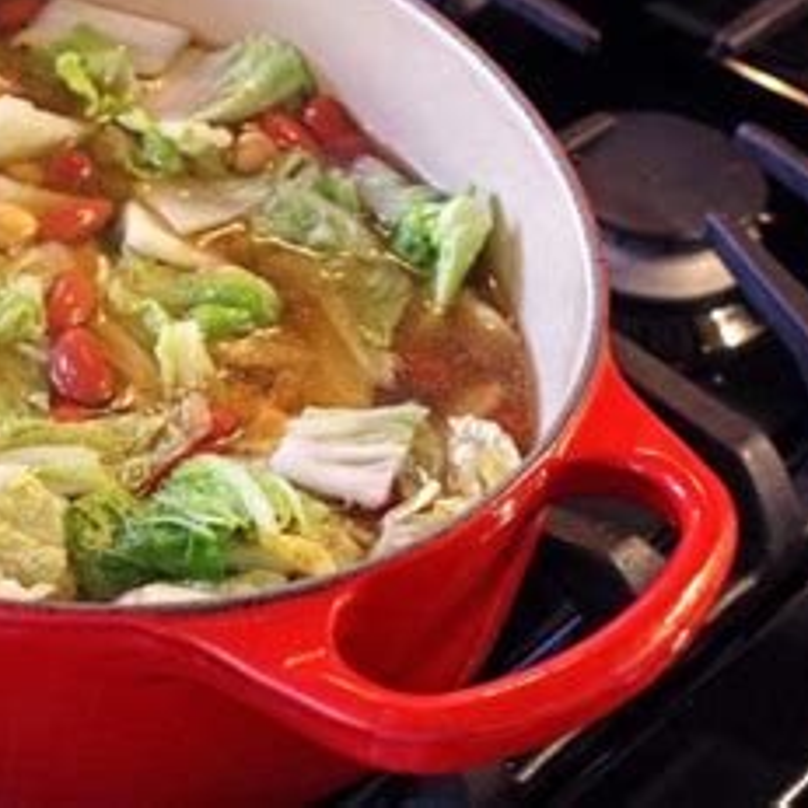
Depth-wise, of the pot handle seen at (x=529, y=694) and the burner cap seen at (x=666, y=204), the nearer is the pot handle.
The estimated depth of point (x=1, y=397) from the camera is 810 millimeters.
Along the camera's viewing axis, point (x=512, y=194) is 838 millimeters out.
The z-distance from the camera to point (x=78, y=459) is 771 millimeters.
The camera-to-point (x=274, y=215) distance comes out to 877 millimeters.
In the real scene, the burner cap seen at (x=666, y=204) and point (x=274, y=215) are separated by 110 millimeters, point to point.
